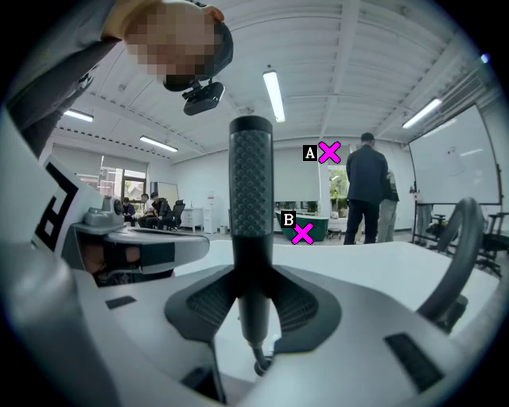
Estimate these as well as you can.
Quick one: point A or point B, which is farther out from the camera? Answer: Point A.
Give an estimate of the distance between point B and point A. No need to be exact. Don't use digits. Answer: Two hundred thirty-three centimetres.
